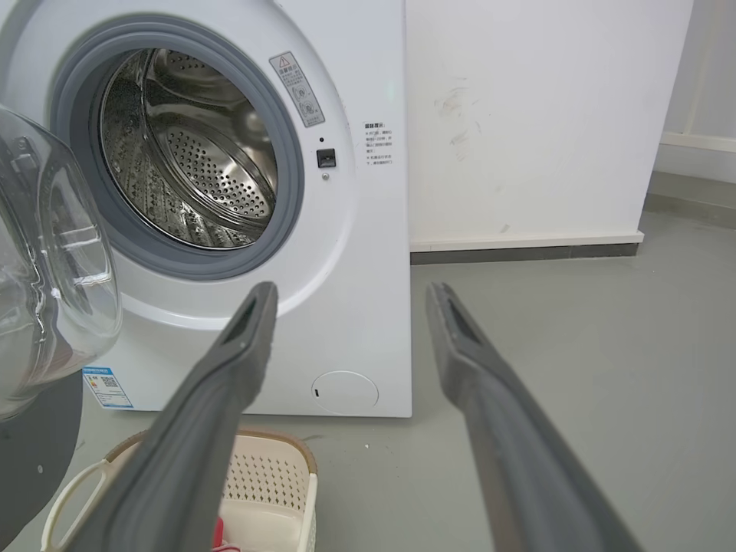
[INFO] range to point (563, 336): 86.2 cm.
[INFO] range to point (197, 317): 59.2 cm.
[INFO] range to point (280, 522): 54.7 cm.
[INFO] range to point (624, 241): 109.7 cm.
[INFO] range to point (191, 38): 39.5 cm.
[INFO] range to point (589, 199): 104.8 cm.
